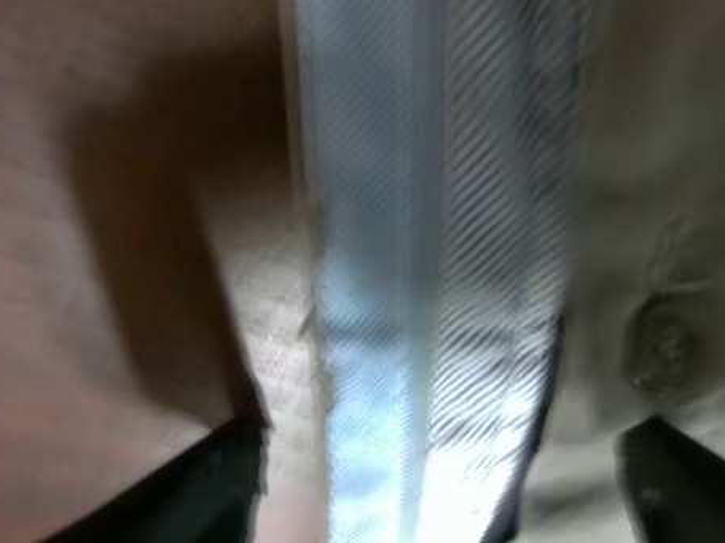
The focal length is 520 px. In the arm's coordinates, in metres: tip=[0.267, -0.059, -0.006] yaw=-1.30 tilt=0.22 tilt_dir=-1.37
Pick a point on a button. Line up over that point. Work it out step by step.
Button: at (663, 338)
Spot straight below the gripper: (432, 426)
Offset right in the picture ≈ 0.045 m
Offset up in the picture ≈ 0.016 m
Picture right, in the arm's axes = (cos(yaw), sin(yaw)) = (cos(-1.30), sin(-1.30)) = (0.267, -0.964)
Picture up, in the arm's axes = (-sin(yaw), cos(yaw)) = (0.964, 0.267)
Move = offset right · picture right + offset up · picture up = 0.045 · (0.267, -0.964) + 0.016 · (0.964, 0.267) = (0.027, -0.039) m
Target = tip + move = (0.267, -0.059) + (0.027, -0.039) = (0.294, -0.098) m
Distance to move = √(0.027² + (-0.039)²) = 0.047 m
Lined up to begin with (within 0.02 m)? 0.047 ≥ 0.02, so no
